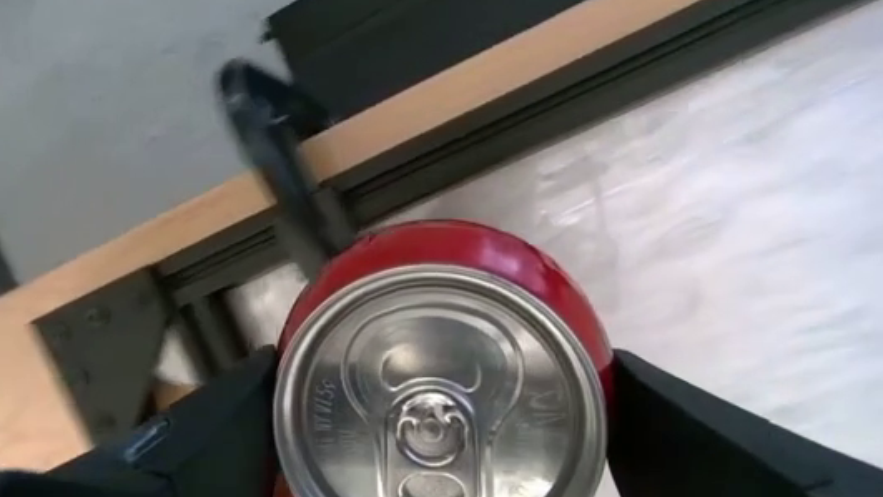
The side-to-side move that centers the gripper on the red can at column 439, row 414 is 0.001m to the right.
